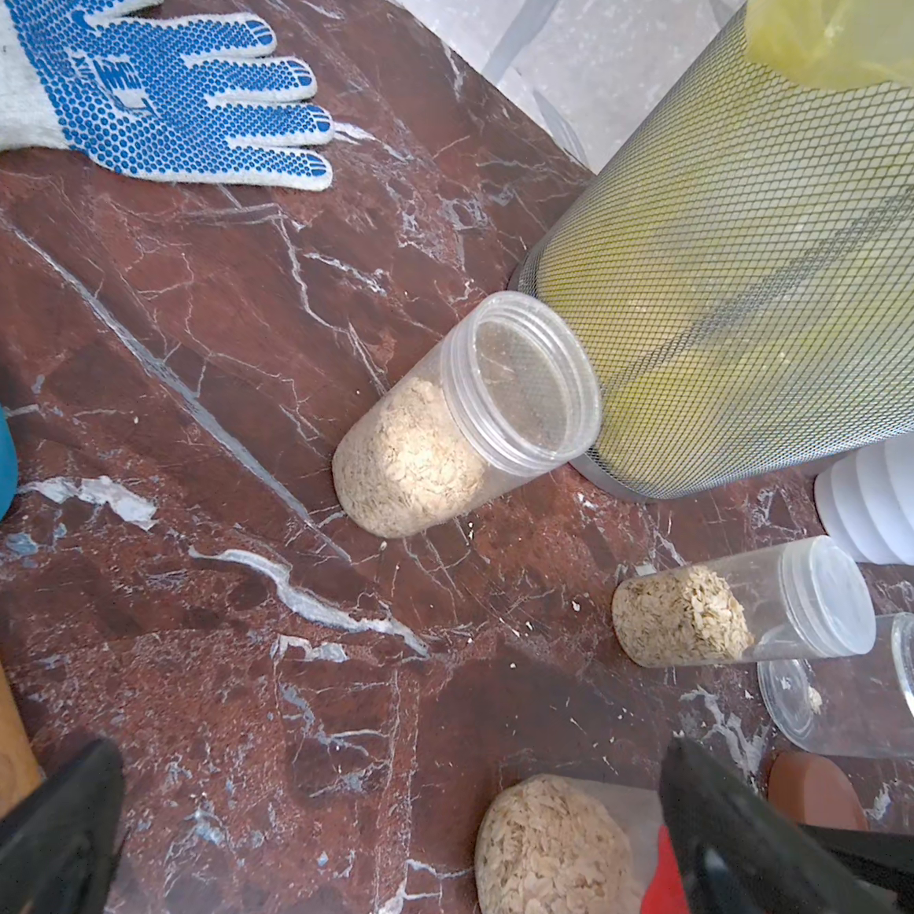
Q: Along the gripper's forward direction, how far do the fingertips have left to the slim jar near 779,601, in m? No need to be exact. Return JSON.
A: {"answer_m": 0.14}
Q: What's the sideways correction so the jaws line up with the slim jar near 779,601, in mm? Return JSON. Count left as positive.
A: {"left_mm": -190}
